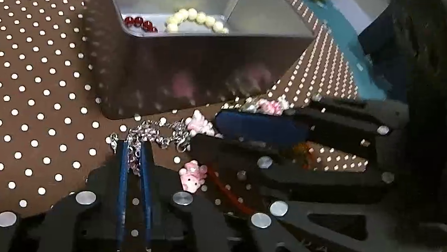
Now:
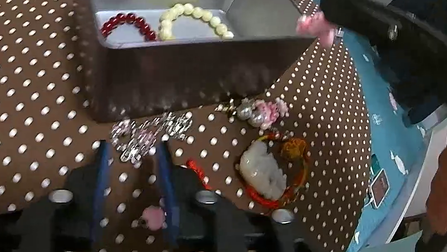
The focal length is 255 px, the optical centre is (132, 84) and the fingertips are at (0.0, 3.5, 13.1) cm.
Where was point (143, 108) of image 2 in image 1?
[154, 105]
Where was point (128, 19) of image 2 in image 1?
[135, 22]
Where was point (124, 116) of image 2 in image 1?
[135, 112]
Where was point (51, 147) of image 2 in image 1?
[63, 143]
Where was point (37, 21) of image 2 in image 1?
[46, 22]
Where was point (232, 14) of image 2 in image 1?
[233, 20]
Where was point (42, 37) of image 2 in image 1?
[52, 37]
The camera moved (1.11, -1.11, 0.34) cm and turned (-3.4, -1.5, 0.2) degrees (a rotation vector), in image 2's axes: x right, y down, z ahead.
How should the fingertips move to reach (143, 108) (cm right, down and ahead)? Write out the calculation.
Match in image 1: (154, 105)
Lens distortion: small
Corrected for the turn = (154, 105) rotated by (3.4, 1.5, -0.2) degrees = (161, 90)
Parallax in x = 161 - 143 = 18 px
Pixels from centre = 161 - 132 = 29 px
Depth = (focal length · move right - pixels from centre · move ahead) / parallax = (255 · 1.11 - 29 · 0.34) / 18 = (283.05 - 9.86) / 18 = 273.19 / 18 = 15.2 cm
Right of the camera = (x - centre x) · depth / focal length = (143 - 132) · 15.2 / 255 = 0.7 cm
Down from the camera = (y - centre y) · depth / focal length = (108 - 84) · 15.2 / 255 = 1.4 cm
From the fingertips = (right, down, depth) - fingertips = (0.7, 1.4, 15.2) - (0.0, 3.5, 13.1) = (0.7, -2.1, 2.1) cm
Would the fingertips close on that exact spot? no
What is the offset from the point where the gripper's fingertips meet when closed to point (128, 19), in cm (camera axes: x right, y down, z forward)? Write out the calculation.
Match in image 1: (135, 22)
Lens distortion: small
Corrected for the turn = (135, 22) rotated by (3.4, 1.5, -0.2) degrees = (142, 6)
Parallax in x = 142 - 128 = 14 px
Pixels from centre = 142 - 132 = 10 px
Depth = (focal length · move right - pixels from centre · move ahead) / parallax = (255 · 1.11 - 10 · 0.34) / 14 = (283.05 - 3.4) / 14 = 279.65 / 14 = 20.0 cm
Right of the camera = (x - centre x) · depth / focal length = (128 - 132) · 20.0 / 255 = -0.3 cm
Down from the camera = (y - centre y) · depth / focal length = (19 - 84) · 20.0 / 255 = -5.1 cm
From the fingertips = (right, down, depth) - fingertips = (-0.3, -5.1, 20.0) - (0.0, 3.5, 13.1) = (-0.3, -8.6, 6.9) cm
Would the fingertips close on that exact spot? no
